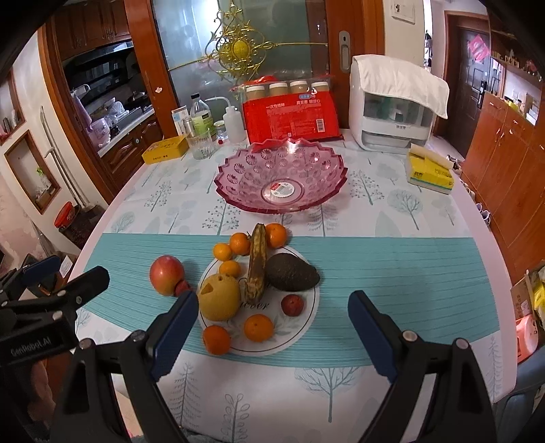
If a visual-servo error is the red apple's pixel position minus the dark avocado's, does the x part of that error point left or right? -> left
Lowering the maximum range of a depth filter until one of the spotted banana or the red package is dropped, which goes first? -> the red package
Of the spotted banana and the red package, is the spotted banana the one that isn't nearer the camera? -> no
Consider two statements: the yellow tissue pack is to the right of the red package, and the yellow tissue pack is to the left of the red package. Which statement fails, the second claim or the first claim? -> the second claim
Knock the yellow tissue pack into the dark avocado: which way does the dark avocado go on camera, right or left? -> left
